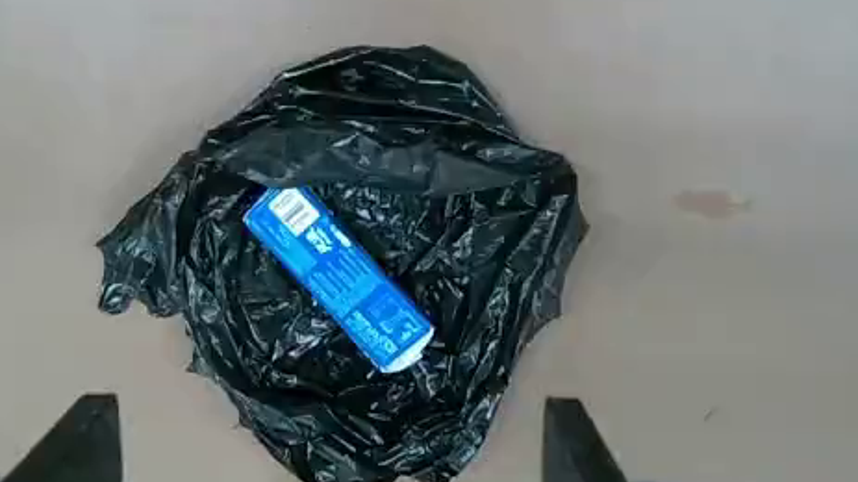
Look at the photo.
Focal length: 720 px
Looking at this frame, how far are the fingertips from the blue packet?
Answer:
43.0 centimetres.
